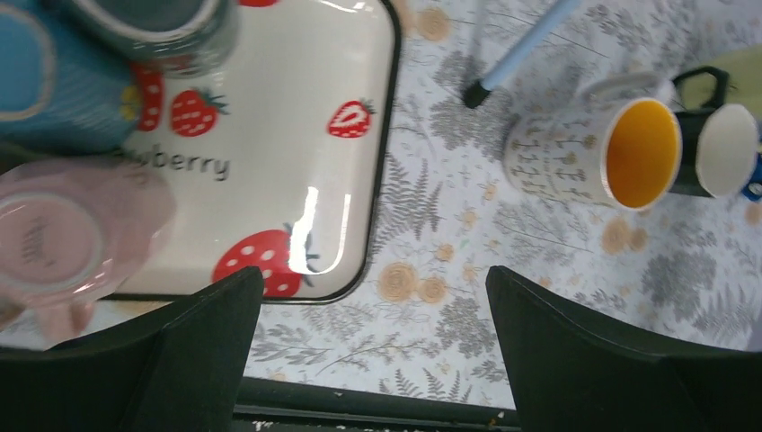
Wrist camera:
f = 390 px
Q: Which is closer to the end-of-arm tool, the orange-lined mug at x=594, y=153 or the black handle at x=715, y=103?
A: the orange-lined mug
